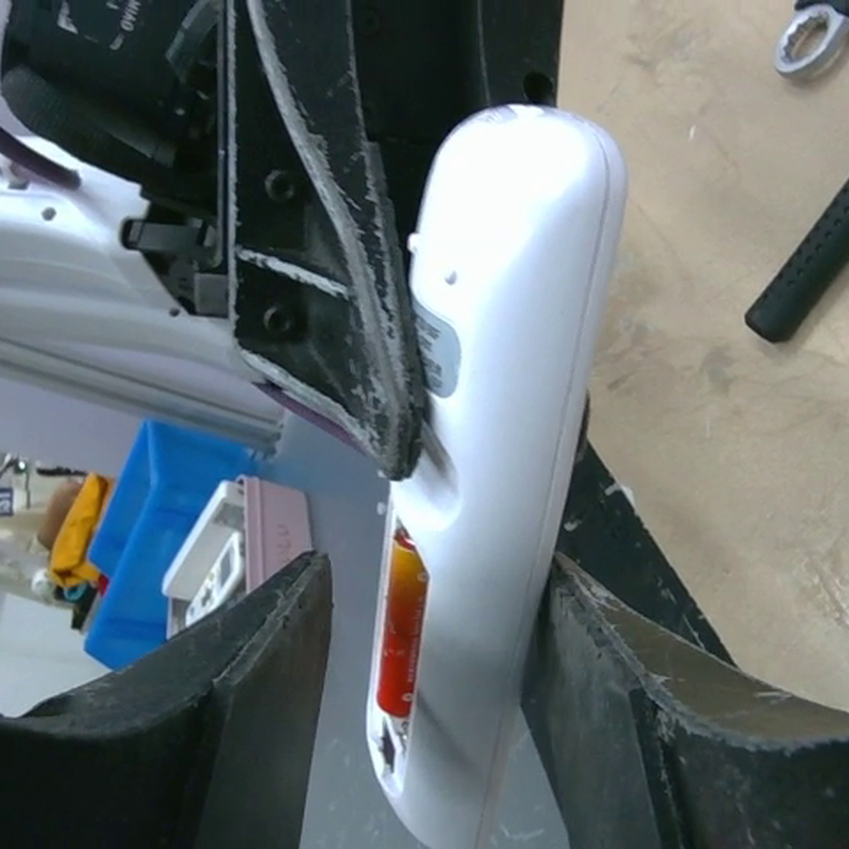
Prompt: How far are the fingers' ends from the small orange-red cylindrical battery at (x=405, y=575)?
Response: 1 centimetre.

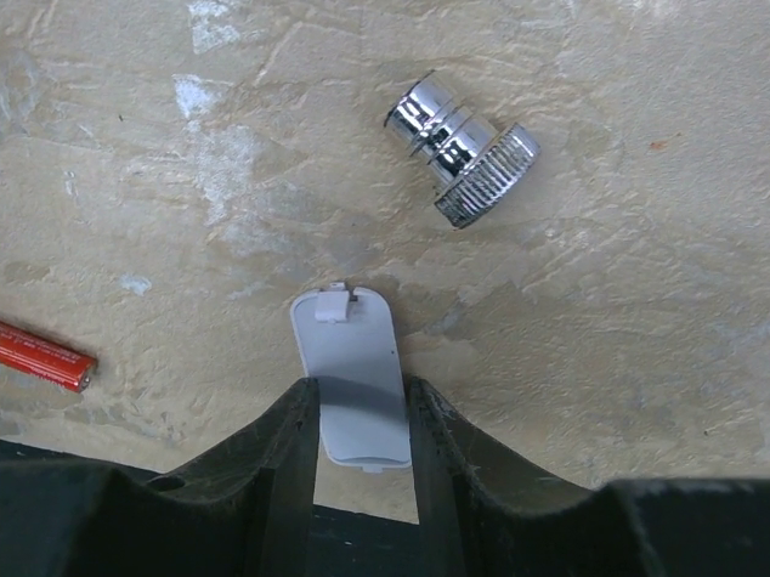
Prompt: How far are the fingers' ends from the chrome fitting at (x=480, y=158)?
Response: 7 centimetres.

